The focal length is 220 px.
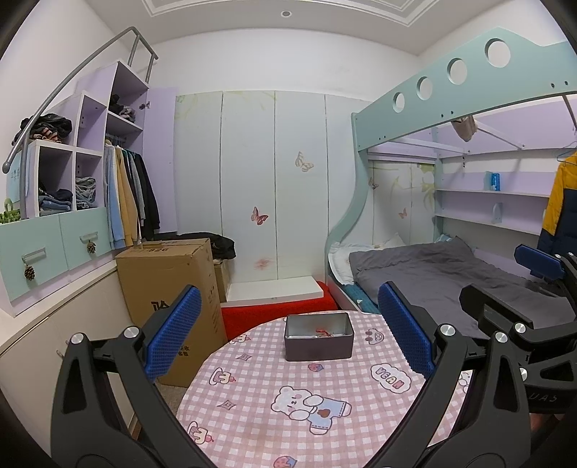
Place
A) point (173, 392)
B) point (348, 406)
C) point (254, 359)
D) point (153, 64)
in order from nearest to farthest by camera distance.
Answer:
point (348, 406) → point (254, 359) → point (173, 392) → point (153, 64)

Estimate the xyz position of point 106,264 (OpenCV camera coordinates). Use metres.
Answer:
(-0.911, 0.213, 0.820)

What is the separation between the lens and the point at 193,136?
55.96 inches

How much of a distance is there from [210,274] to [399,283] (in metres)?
1.018

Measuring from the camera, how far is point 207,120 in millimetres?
1424

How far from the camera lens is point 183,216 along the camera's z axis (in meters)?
1.478

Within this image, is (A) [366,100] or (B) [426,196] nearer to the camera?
(A) [366,100]

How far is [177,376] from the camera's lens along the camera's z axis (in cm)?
89.7

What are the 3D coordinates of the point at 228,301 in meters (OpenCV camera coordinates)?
(-0.379, 0.498, 1.293)

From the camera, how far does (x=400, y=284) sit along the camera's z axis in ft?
3.603

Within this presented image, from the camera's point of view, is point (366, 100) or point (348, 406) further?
point (366, 100)

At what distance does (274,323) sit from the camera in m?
0.554

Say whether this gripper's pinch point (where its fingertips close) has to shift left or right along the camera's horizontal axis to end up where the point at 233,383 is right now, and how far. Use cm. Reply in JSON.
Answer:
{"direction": "left", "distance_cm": 10.6}

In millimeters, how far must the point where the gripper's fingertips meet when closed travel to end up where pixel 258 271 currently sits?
1545

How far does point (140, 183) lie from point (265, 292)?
107.7cm

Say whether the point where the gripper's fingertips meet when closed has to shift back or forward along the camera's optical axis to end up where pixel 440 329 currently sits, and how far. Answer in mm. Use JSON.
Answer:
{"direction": "back", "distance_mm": 68}

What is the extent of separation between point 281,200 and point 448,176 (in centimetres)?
151.2

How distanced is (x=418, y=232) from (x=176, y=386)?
219.7cm

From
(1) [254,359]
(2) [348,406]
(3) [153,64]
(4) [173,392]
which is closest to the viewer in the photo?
(2) [348,406]

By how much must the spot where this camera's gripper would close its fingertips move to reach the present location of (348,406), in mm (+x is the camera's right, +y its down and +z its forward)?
(97, 273, 136)

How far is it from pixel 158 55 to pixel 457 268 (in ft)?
9.262

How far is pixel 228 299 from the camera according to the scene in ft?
4.308

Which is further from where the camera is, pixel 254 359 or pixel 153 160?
pixel 153 160

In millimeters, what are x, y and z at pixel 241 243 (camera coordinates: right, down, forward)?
(-350, 155, 1576)

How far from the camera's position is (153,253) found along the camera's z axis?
86.3 centimetres

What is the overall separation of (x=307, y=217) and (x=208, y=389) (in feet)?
4.574

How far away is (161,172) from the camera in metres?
1.347
